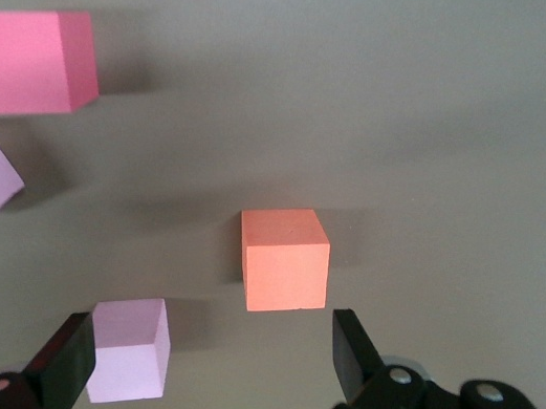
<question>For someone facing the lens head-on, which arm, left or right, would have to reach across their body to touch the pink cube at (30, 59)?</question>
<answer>left</answer>
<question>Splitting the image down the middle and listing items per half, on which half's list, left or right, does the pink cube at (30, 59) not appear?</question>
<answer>right</answer>
